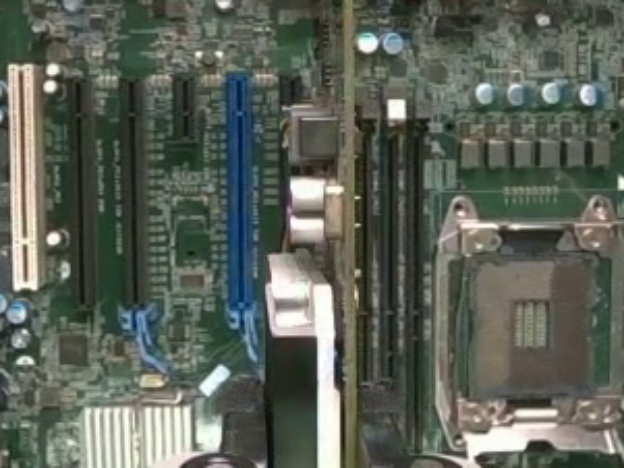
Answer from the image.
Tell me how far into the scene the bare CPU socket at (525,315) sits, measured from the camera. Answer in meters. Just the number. 0.335
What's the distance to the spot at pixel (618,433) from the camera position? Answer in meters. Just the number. 0.344
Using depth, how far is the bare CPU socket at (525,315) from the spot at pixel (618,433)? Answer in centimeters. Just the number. 6.2
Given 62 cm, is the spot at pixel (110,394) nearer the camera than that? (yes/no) yes
